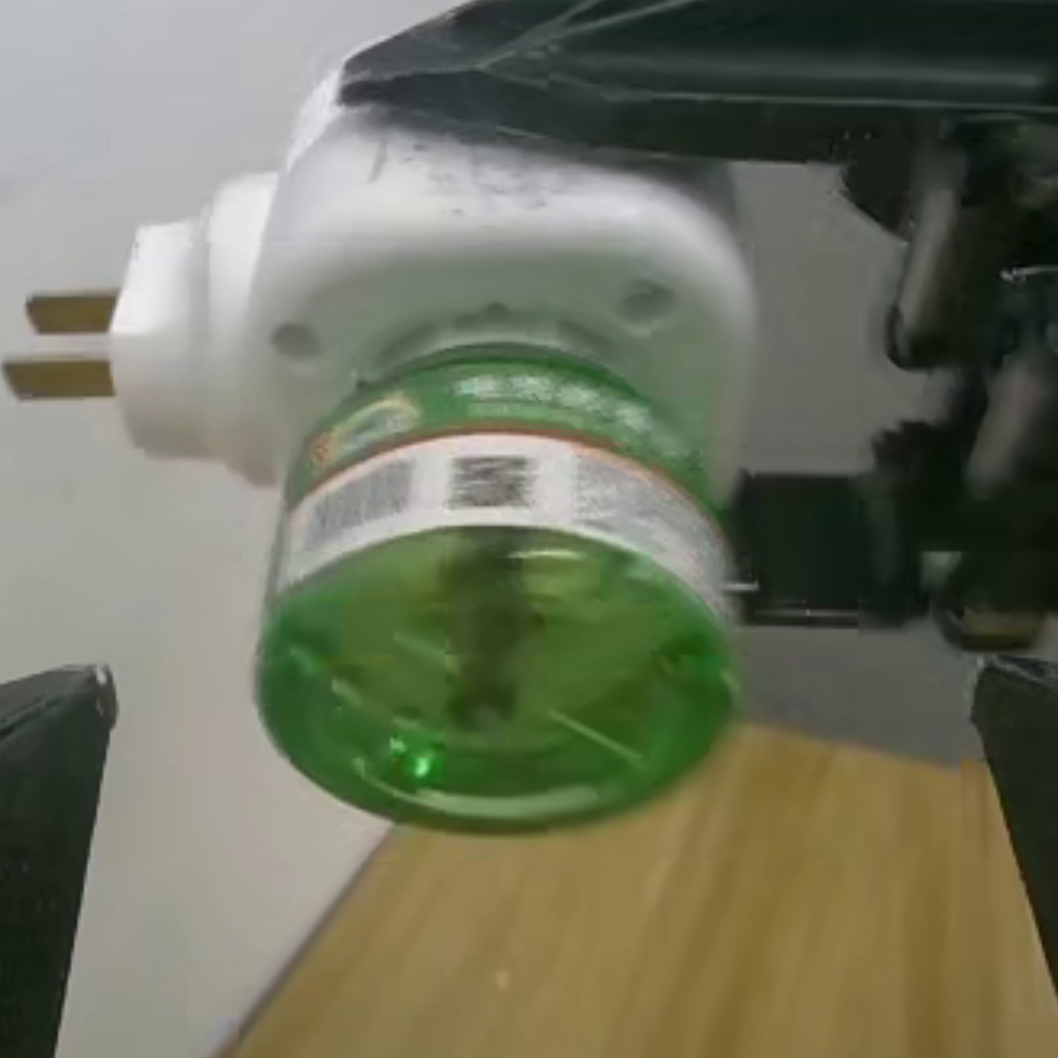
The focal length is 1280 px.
**Question:** How wide must the gripper open to fit around the green bottle seen at (x=491, y=675)?
**Answer:** 0.035 meters

**Question:** From where this photo was taken, how far away is the green bottle seen at (x=491, y=675)?
**Answer:** 0.103 meters

